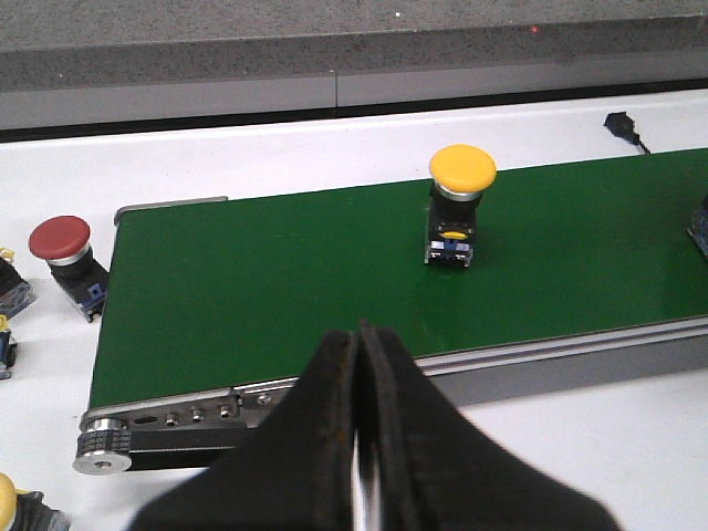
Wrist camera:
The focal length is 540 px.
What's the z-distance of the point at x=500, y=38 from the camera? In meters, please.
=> Roughly 0.53 m from the viewpoint.
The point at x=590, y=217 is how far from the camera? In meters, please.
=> Depth: 0.39 m.
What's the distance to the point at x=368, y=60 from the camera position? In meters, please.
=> Close to 0.53 m.
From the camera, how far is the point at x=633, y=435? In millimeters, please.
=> About 351 mm from the camera.
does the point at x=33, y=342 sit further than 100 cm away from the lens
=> no
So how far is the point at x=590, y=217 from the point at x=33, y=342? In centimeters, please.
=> roughly 41 cm
